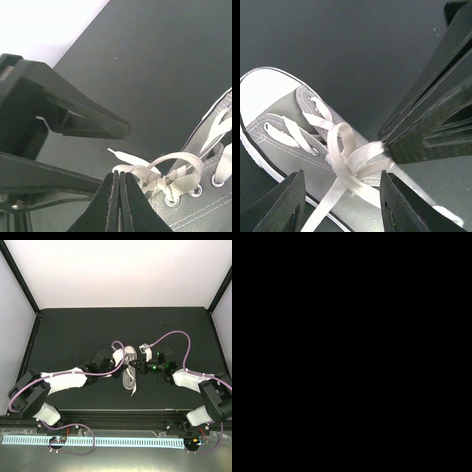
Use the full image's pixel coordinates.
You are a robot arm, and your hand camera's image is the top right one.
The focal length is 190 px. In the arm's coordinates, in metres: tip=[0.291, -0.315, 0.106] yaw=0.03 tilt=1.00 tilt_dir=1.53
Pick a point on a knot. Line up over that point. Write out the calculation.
Knot: at (353, 162)
Going straight down, the gripper lands at: (335, 198)
Error right in the picture ~ 0.007 m
Error up in the picture ~ 0.016 m
Picture right, in the arm's axes = (cos(yaw), sin(yaw)) = (cos(0.03), sin(0.03)) = (1.000, 0.030)
Picture up, in the arm's axes = (-sin(yaw), cos(yaw)) = (-0.030, 1.000)
Move = error right * picture right + error up * picture up = 0.007 * (1.000, 0.030) + 0.016 * (-0.030, 1.000) = (0.007, 0.016) m
New position = tip + move = (0.291, -0.315) + (0.007, 0.016) = (0.298, -0.299) m
Distance to move = sqrt(0.007**2 + 0.016**2) = 0.017 m
Lined up before the move (within 0.02 m)? 0.017 < 0.02, so yes
